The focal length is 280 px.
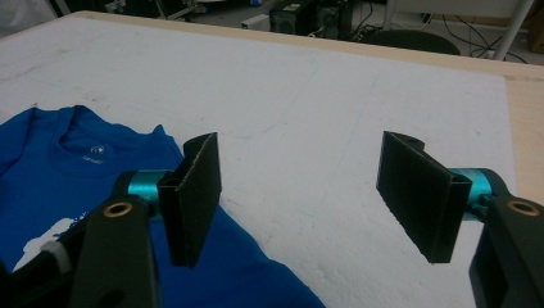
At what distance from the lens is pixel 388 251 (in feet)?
0.564

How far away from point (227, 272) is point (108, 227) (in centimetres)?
11.9

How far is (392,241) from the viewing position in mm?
177

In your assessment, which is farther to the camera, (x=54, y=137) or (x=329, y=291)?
(x=54, y=137)

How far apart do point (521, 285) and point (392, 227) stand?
0.140 meters

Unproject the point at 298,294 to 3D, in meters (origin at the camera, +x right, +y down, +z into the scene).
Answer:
(0.014, 0.074, 0.147)

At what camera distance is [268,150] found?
0.805ft

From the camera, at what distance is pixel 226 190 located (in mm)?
218

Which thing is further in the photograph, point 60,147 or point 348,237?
point 60,147

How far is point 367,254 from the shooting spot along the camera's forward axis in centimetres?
17.2

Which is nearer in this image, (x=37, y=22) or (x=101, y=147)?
(x=101, y=147)

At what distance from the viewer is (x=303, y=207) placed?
201 mm

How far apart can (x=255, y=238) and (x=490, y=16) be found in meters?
1.755

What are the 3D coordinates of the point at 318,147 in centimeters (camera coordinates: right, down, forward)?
(4.1, -0.6, 24.3)

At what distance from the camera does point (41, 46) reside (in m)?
0.488

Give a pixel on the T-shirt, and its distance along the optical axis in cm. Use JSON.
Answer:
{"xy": [63, 173], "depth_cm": 24.2}

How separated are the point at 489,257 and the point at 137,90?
36.7 cm

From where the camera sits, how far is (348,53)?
370 millimetres
